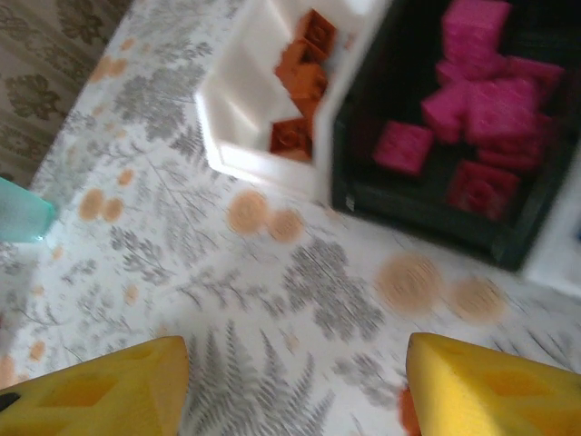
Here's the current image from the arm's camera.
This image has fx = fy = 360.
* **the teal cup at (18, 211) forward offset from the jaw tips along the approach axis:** 289 millimeters
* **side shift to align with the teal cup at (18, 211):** left by 304 millimeters
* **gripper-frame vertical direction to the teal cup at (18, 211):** down
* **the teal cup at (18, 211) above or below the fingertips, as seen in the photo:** above
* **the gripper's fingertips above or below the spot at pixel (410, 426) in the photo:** above
